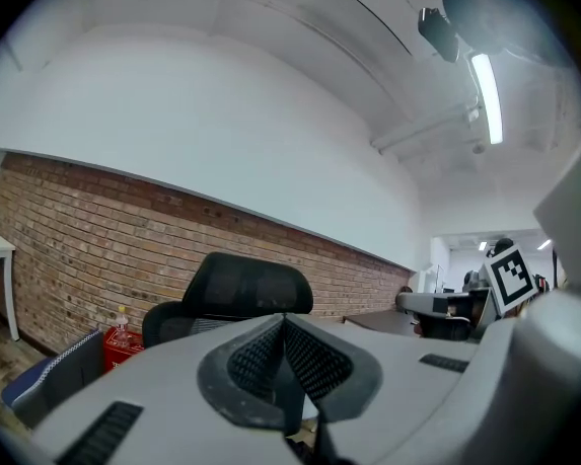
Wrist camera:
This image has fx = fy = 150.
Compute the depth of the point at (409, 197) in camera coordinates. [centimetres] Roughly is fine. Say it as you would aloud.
Two hundred eleven centimetres
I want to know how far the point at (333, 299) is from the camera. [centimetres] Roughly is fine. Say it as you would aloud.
One hundred twenty-eight centimetres
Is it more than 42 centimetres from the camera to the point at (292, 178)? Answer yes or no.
Yes
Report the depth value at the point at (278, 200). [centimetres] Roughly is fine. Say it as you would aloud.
Ninety-three centimetres
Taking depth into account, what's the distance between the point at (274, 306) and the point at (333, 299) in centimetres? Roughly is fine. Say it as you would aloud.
One hundred six centimetres
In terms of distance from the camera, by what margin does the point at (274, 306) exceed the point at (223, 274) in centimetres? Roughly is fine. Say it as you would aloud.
Six centimetres
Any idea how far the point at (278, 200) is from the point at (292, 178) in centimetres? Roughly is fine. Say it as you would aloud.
Nineteen centimetres
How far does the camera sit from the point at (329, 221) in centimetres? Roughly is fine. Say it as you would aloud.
One hundred fourteen centimetres
